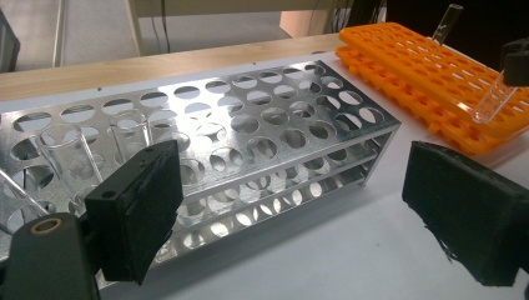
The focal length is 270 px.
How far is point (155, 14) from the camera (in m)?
1.319
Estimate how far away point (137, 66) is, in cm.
38.9
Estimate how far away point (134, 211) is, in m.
0.067
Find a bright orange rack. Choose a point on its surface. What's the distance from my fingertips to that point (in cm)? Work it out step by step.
Where the fingertips would meet: pixel (288, 154), depth ≈ 11.2 cm
Bright orange rack: pixel (427, 78), depth ≈ 31.1 cm
Forward = object depth − fingertip depth = 31.1 − 11.2 = 19.9 cm
Right of the fingertips ≈ 17.9 cm
Down from the fingertips ≈ -8.5 cm
Distance = √(forward² + right² + down²) = √(19.9² + 17.9² + (-8.5)²) = 28.1 cm
